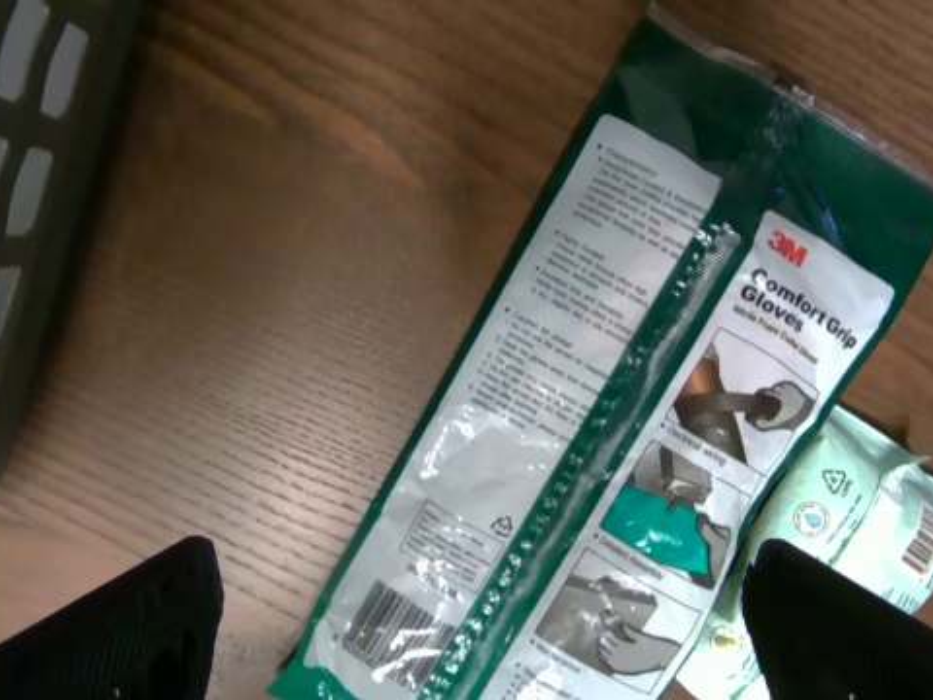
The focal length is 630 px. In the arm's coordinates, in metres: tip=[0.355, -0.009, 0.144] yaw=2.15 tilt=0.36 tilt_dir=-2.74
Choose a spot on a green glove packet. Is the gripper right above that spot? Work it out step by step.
Green glove packet: at (632, 389)
Going straight down, the gripper lands at: (449, 401)
Offset right in the picture ≈ 0.067 m
Offset up in the picture ≈ 0.006 m
Picture right, in the arm's axes = (cos(yaw), sin(yaw)) = (cos(2.15), sin(2.15)) = (-0.547, 0.837)
Picture up, in the arm's axes = (-sin(yaw), cos(yaw)) = (-0.837, -0.547)
Move = offset right × picture right + offset up × picture up = 0.067 × (-0.547, 0.837) + 0.006 × (-0.837, -0.547) = (-0.042, 0.053) m
Goal = tip + move = (0.355, -0.009) + (-0.042, 0.053) = (0.313, 0.044) m
Length of the move = √((-0.042)² + 0.053²) = 0.068 m
Lined up (within 0.02 m)? 0.068 ≥ 0.02, so no
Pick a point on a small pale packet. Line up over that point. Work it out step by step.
Small pale packet: at (854, 516)
Going straight down, the gripper lands at: (449, 401)
Offset right in the picture ≈ 0.153 m
Offset up in the picture ≈ -0.042 m
Picture right, in the arm's axes = (cos(yaw), sin(yaw)) = (cos(2.15), sin(2.15)) = (-0.547, 0.837)
Picture up, in the arm's axes = (-sin(yaw), cos(yaw)) = (-0.837, -0.547)
Move = offset right × picture right + offset up × picture up = 0.153 × (-0.547, 0.837) + (-0.042) × (-0.837, -0.547) = (-0.049, 0.151) m
Goal = tip + move = (0.355, -0.009) + (-0.049, 0.151) = (0.306, 0.142) m
Length of the move = √((-0.049)² + 0.151²) = 0.159 m
Lined up before the move (within 0.02 m)? 0.159 ≥ 0.02, so no
